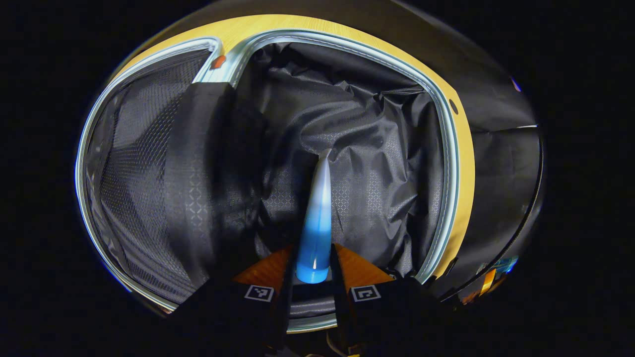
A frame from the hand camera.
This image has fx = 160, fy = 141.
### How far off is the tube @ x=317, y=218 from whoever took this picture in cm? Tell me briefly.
Roughly 11 cm from the viewpoint.

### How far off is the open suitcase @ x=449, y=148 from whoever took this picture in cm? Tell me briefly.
Roughly 12 cm from the viewpoint.

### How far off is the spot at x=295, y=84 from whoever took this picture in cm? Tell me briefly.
Roughly 13 cm from the viewpoint.

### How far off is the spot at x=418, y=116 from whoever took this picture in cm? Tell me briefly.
Roughly 15 cm from the viewpoint.

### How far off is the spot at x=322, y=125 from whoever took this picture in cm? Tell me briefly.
Roughly 14 cm from the viewpoint.

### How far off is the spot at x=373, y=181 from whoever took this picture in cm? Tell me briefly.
Roughly 16 cm from the viewpoint.

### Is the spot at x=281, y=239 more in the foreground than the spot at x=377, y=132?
yes

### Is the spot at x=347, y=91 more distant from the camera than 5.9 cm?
yes

